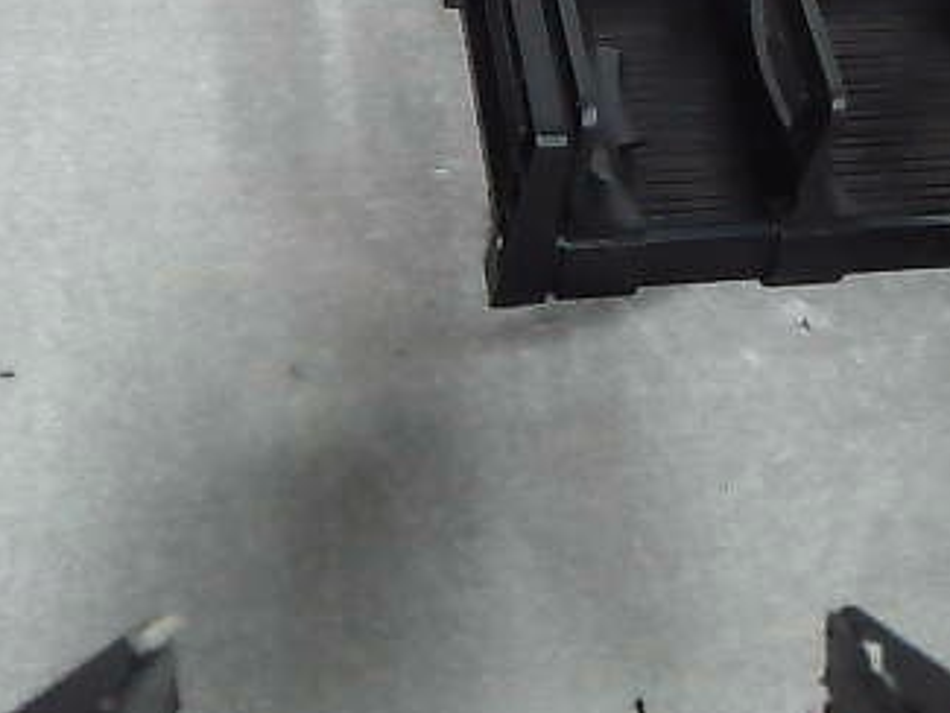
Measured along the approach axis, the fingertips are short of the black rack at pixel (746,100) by 296 mm.
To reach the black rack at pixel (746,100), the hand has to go right.
